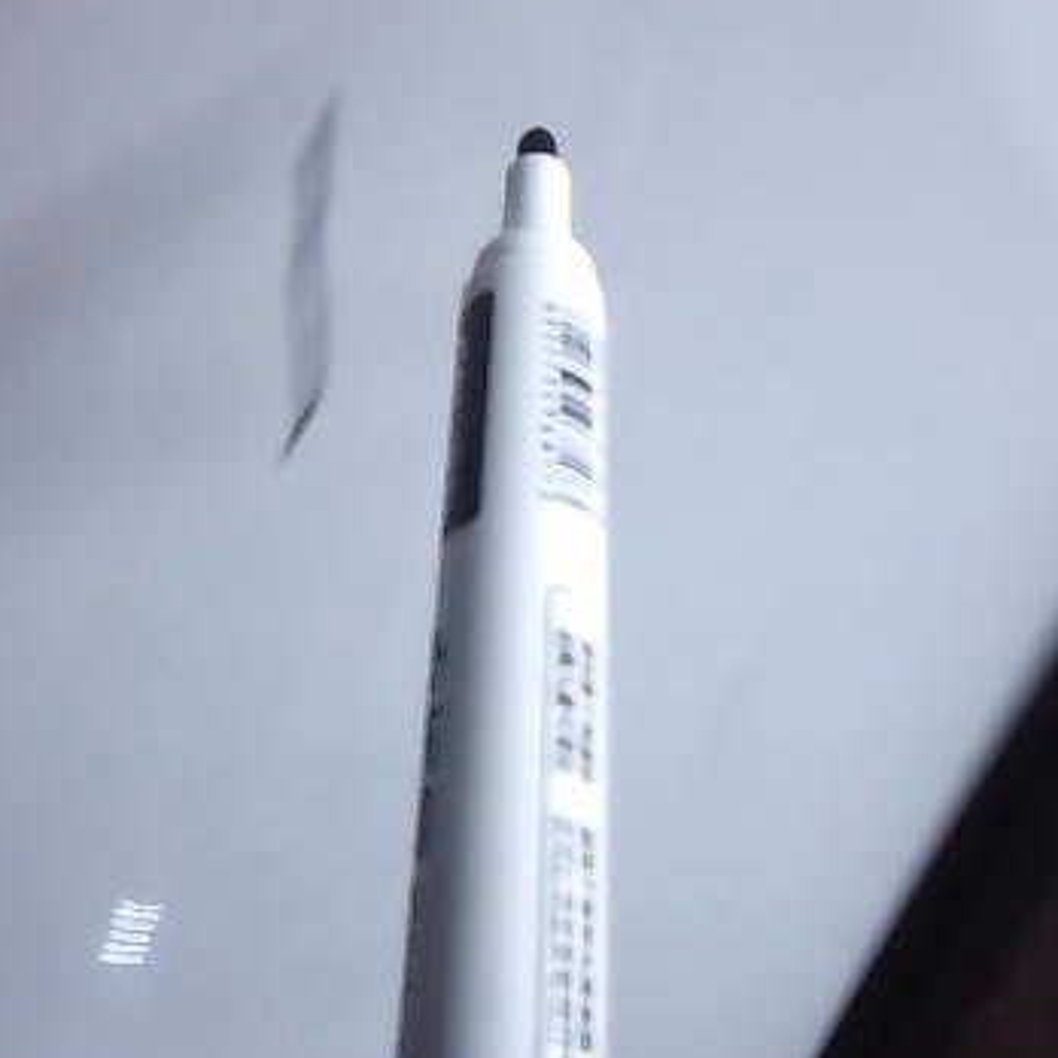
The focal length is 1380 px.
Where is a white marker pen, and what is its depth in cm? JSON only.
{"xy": [503, 1050], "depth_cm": 8.6}
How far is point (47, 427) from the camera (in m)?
0.33
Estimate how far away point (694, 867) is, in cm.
43.3
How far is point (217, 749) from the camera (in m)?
0.40
